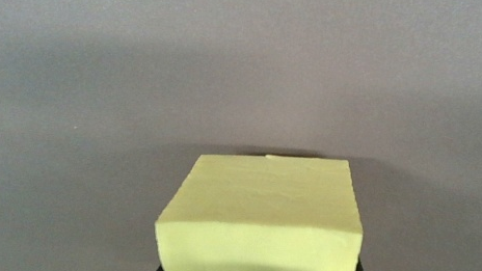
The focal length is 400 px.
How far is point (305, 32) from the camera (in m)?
0.186
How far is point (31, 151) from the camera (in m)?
0.214
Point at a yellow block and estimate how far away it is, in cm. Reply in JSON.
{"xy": [260, 234], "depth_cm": 11.8}
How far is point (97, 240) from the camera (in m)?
0.223
